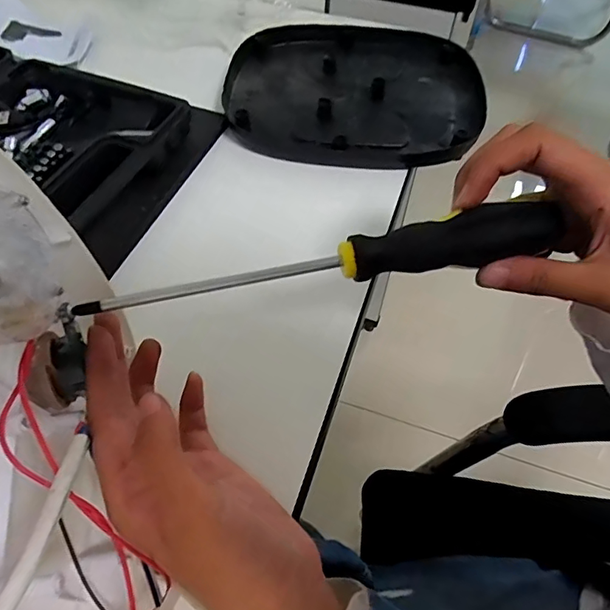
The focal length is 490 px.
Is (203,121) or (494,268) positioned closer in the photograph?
(494,268)

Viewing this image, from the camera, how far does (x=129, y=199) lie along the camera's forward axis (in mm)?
351

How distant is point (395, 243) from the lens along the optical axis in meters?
0.229

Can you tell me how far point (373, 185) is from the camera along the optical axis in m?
0.398

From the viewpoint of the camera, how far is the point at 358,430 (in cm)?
110.5

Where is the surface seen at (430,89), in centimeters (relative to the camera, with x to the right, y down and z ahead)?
(11.7, -20.1, 45.9)

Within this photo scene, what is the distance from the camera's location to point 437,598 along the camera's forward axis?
15.95 inches

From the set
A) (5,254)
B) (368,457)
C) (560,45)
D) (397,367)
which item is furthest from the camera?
(560,45)

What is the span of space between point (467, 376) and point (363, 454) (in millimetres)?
337

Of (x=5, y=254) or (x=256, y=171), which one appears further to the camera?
(x=256, y=171)

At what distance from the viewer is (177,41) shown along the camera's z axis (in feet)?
1.661

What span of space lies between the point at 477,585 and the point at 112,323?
0.376 m

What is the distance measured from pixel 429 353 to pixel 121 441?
31.17 inches

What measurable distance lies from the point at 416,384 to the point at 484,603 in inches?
23.67

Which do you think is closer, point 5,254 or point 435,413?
point 5,254

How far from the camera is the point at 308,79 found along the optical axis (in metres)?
0.460

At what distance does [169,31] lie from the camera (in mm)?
521

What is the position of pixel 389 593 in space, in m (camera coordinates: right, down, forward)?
(0.072, 0.246, 0.418)

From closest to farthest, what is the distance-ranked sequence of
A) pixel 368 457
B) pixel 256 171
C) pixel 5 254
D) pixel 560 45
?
1. pixel 5 254
2. pixel 256 171
3. pixel 368 457
4. pixel 560 45

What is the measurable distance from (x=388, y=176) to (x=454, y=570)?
35.3cm

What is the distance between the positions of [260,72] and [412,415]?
76.9 centimetres

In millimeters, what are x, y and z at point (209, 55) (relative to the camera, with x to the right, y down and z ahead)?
(-97, -254, 496)

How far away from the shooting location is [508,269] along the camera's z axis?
225 mm
